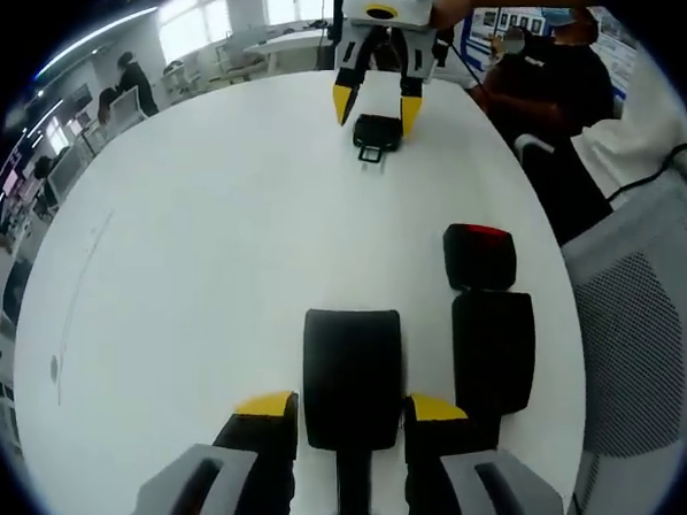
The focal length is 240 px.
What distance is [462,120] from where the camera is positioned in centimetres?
30.2

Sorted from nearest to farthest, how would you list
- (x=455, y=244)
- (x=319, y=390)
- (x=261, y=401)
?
(x=261, y=401)
(x=319, y=390)
(x=455, y=244)

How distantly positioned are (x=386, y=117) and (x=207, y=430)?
1.104 ft

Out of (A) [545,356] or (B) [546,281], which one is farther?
(B) [546,281]

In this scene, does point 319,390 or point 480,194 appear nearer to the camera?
point 319,390

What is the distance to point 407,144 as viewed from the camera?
0.251 metres

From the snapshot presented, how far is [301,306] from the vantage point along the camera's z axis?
0.156 metres

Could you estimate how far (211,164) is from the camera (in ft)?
0.809

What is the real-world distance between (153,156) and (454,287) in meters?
0.462

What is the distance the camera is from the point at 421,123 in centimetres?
28.3

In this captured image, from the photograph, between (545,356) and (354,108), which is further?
(354,108)

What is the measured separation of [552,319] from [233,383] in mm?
248

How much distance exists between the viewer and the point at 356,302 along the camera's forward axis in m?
0.156

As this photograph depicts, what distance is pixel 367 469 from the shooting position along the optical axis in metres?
0.095

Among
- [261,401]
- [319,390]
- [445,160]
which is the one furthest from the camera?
[445,160]

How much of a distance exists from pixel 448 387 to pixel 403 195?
158 mm

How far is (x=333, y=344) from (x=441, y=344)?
0.236ft

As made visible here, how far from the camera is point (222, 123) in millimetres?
310

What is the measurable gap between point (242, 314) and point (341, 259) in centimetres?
8.0

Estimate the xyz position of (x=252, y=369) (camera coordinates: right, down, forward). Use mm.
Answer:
(-58, 70, 134)

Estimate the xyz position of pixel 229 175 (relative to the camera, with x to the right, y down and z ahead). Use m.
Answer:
(-0.123, -0.091, 0.232)

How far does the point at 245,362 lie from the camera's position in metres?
0.136

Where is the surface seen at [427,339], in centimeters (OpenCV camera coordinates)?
(5.4, 5.2, 14.2)
